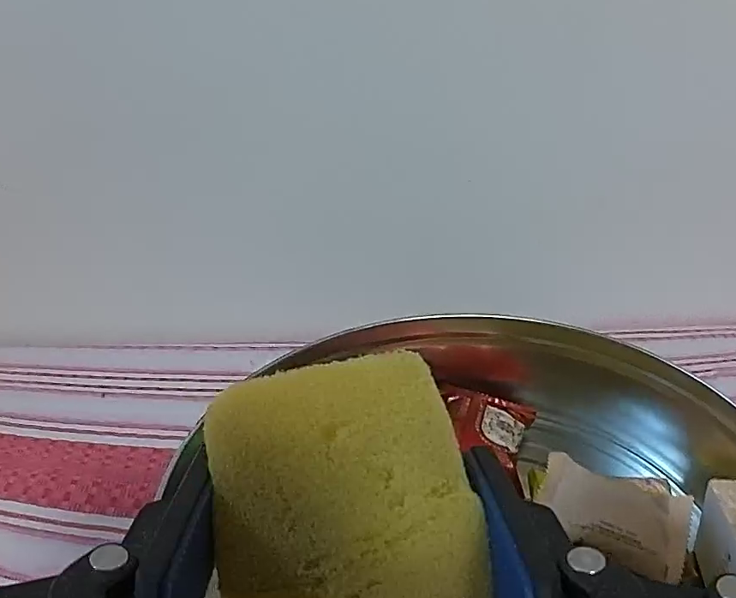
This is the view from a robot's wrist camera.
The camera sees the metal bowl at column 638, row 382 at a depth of 9.0 inches.
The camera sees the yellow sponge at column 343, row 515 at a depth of 3.7 inches.
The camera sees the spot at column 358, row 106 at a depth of 10.5 inches.
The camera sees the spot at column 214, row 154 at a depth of 10.5 inches.
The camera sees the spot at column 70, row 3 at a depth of 8.2 inches.
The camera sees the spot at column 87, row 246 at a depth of 10.8 inches.
